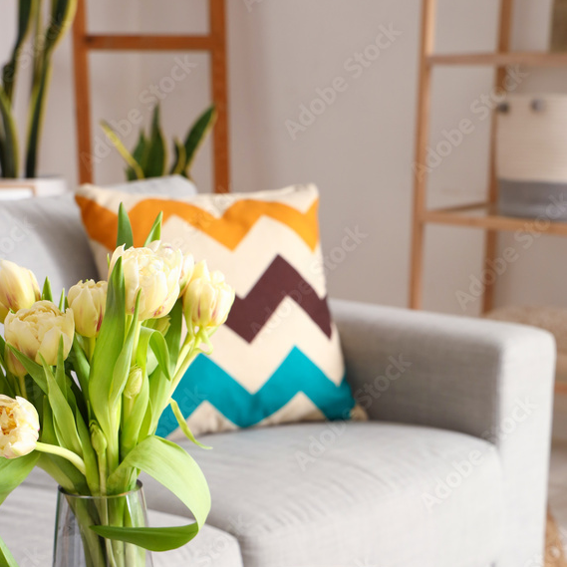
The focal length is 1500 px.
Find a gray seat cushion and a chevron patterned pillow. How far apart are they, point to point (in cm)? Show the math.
Gray seat cushion: pixel (356, 496), depth ≈ 203.8 cm
Chevron patterned pillow: pixel (263, 312), depth ≈ 227.3 cm
Difference in the image plane ≈ 29.7 cm
Depth difference = 227.3 - 203.8 = 23.5 cm
Distance = sqrt(difference in the image plane^2 + depth difference^2) = sqrt(29.7^2 + 23.5^2) = 37.9 cm
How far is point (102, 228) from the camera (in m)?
2.241
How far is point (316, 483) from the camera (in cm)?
204.8
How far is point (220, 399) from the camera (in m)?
2.252
